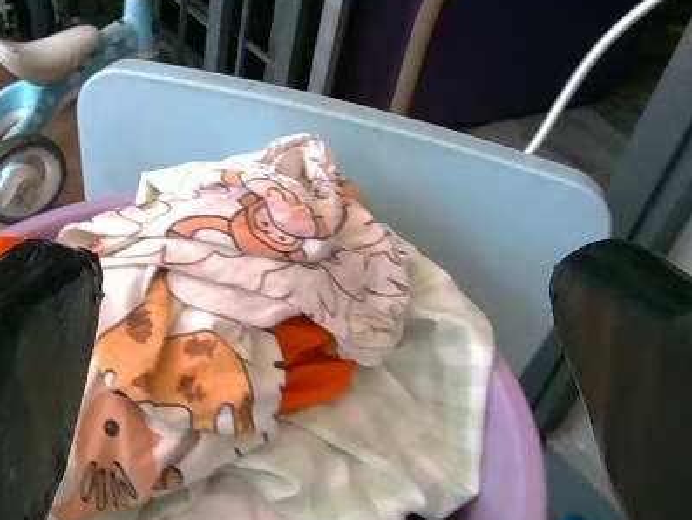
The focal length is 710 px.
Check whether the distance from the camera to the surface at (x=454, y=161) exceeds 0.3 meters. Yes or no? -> yes
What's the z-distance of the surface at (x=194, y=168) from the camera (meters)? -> I'd say 0.446 meters.
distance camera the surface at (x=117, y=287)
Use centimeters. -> The surface at (x=117, y=287) sits about 32.8 centimeters away.
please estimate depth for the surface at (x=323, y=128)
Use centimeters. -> 48.1 centimeters or so.
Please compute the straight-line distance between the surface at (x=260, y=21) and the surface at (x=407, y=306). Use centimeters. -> My estimate is 110.5 centimeters.
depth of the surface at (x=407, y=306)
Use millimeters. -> Maybe 405 millimeters.
